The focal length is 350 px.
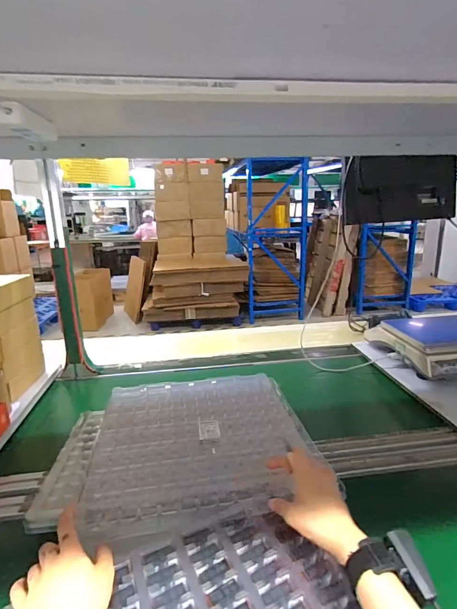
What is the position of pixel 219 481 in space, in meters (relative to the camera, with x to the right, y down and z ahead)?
(-0.015, 0.288, 0.577)

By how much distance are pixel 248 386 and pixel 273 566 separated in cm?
45.3

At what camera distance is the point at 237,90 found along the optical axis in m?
0.509

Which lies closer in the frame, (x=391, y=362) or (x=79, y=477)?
(x=79, y=477)

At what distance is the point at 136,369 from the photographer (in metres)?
1.169

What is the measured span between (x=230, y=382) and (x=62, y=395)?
51.7cm

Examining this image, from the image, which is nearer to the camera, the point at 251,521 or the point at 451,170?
the point at 251,521

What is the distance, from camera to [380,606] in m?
0.357

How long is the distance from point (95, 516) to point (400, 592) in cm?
39.0

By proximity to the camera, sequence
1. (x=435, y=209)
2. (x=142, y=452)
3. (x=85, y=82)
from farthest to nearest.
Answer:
1. (x=435, y=209)
2. (x=142, y=452)
3. (x=85, y=82)

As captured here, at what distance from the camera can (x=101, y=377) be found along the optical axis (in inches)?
43.45

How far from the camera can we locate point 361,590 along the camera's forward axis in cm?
37.5

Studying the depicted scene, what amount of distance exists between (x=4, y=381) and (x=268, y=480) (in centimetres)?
68.6

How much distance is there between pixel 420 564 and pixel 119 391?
69.3cm

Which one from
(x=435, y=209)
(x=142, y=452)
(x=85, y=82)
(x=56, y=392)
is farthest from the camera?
(x=435, y=209)

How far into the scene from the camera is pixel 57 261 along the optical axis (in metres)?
1.008

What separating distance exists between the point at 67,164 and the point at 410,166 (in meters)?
0.997

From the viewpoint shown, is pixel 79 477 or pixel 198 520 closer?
pixel 198 520

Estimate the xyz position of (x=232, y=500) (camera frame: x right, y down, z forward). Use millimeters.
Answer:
(6, 294, 531)

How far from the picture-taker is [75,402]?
1.090m

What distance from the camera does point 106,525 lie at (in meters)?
0.487

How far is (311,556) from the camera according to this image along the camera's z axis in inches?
18.20

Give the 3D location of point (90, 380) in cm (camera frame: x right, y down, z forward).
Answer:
(-42.7, 23.7, 110.1)
